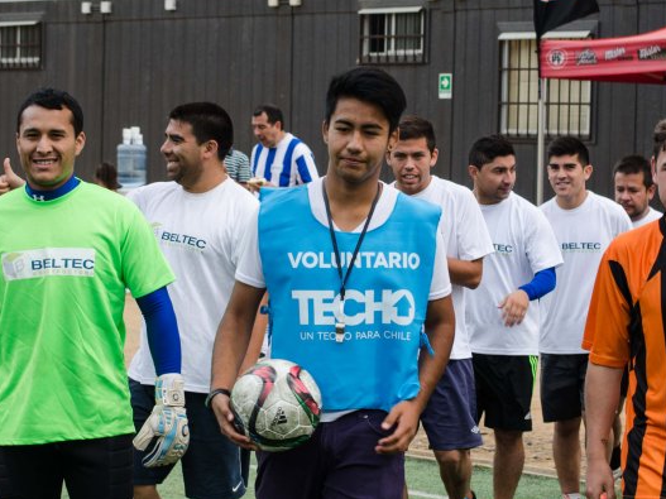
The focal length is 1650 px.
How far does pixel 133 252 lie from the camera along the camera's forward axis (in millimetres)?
5561

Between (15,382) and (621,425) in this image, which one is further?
(621,425)

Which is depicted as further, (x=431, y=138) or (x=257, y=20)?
(x=257, y=20)

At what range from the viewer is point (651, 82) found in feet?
58.2

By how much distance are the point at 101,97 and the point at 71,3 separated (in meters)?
1.90

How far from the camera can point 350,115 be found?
4.95m

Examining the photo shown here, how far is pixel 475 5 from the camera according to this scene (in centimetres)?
2302

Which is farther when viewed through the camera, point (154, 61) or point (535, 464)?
point (154, 61)

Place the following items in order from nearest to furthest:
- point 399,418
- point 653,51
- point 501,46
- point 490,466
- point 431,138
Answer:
point 399,418 < point 431,138 < point 490,466 < point 653,51 < point 501,46

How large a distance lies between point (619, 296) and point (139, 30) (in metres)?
23.4

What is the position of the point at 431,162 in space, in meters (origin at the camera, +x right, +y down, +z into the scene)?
(0.47, -0.42, 7.93)

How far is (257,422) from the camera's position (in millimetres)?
4787

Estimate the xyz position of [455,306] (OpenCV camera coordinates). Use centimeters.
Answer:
(58, 27, 783)

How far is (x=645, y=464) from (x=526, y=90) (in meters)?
17.9

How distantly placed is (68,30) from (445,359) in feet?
80.4

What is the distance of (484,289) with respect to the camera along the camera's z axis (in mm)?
8875

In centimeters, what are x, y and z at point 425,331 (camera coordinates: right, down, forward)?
(29, 26, 522)

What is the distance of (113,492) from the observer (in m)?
5.46

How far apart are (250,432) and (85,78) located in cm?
2431

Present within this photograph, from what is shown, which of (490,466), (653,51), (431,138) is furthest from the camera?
(653,51)

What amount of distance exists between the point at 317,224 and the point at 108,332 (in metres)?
0.97

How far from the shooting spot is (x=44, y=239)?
17.9ft

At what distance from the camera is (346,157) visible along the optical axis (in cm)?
495
